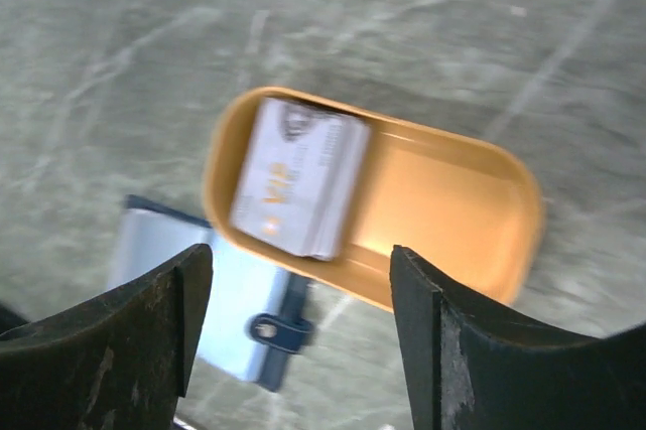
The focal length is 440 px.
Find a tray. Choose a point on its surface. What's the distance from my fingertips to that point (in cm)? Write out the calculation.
Where the fingertips would meet: pixel (300, 255), depth ≈ 14.9 cm
Tray: pixel (446, 192), depth ≈ 26.4 cm
Ahead = object depth - fingertip depth = 26.4 - 14.9 = 11.5 cm
Right of the fingertips ≈ 8.4 cm
Down from the fingertips ≈ -2.3 cm
Total distance = √(ahead² + right² + down²) = √(11.5² + 8.4² + (-2.3)²) = 14.4 cm
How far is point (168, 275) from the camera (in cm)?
11.5
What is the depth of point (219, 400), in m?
0.340
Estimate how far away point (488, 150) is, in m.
0.235
